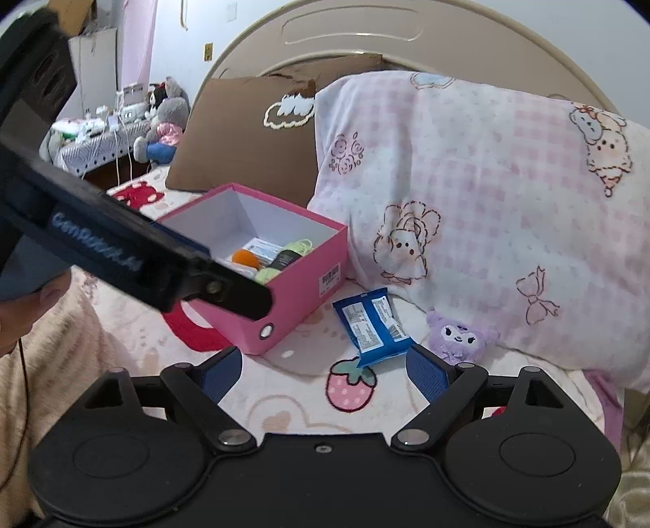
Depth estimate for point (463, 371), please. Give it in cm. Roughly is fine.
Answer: Roughly 10 centimeters.
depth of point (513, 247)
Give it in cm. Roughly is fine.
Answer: 34 centimeters or so.
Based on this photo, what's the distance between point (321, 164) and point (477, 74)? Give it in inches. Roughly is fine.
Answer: I get 13 inches.
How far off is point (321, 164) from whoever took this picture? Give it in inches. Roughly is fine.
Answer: Its depth is about 20 inches.
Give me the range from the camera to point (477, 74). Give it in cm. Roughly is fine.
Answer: Estimated at 38 centimeters.
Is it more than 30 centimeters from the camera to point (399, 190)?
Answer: yep
